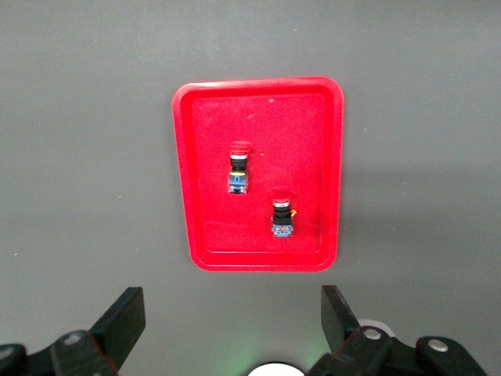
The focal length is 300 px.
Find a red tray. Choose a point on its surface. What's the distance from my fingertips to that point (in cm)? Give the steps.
Where the fingertips would meet: at (233, 306), depth: about 16.4 cm
Red tray: at (290, 117), depth: about 49.3 cm
Forward = object depth - fingertip depth = 49.3 - 16.4 = 32.9 cm
Right of the fingertips: about 7.1 cm
Down from the fingertips: about -18.1 cm
Straight-line distance = sqrt(forward^2 + right^2 + down^2) = sqrt(32.9^2 + 7.1^2 + (-18.1)^2) = 38.2 cm
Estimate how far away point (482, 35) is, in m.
0.436
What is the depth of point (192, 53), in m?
0.474
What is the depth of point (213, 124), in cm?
50.6
